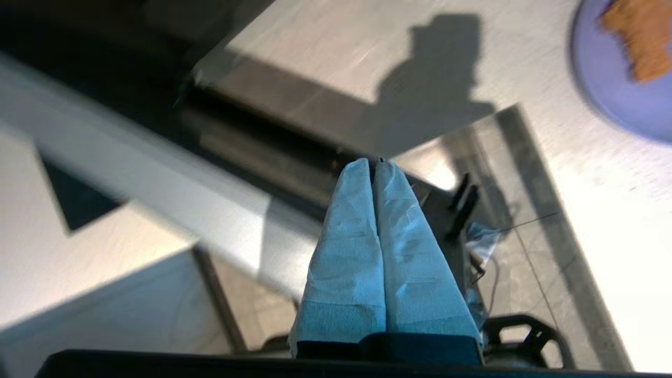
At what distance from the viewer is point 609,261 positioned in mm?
342

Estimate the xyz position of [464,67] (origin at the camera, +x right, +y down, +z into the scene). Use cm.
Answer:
(13.3, -12.9, 35.5)

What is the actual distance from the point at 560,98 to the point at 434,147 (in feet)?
0.429

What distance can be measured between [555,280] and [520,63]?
0.235m

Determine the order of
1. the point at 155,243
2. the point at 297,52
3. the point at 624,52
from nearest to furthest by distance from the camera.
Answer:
1. the point at 624,52
2. the point at 297,52
3. the point at 155,243

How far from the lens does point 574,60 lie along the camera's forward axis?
32.6cm

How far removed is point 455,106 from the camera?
36.2 cm

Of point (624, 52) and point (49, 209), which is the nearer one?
point (624, 52)

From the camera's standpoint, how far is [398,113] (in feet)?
1.244

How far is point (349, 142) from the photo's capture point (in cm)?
39.8

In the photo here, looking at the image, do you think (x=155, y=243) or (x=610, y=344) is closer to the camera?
(x=610, y=344)

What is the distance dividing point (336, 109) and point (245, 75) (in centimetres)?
12.8

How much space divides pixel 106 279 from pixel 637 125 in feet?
2.387

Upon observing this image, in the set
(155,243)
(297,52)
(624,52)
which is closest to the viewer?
(624,52)

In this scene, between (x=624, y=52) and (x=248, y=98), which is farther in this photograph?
(x=248, y=98)

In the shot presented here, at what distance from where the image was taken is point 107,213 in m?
0.523

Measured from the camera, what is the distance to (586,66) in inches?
12.69

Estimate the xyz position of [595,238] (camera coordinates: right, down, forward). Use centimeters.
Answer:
(26.5, 5.0, 34.4)

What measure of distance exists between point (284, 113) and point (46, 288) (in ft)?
1.819

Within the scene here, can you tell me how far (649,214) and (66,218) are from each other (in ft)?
2.591

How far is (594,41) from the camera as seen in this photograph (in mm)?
319

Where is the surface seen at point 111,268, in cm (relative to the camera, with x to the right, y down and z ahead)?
(-36.6, 12.6, 53.9)

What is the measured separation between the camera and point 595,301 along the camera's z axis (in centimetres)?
35.3
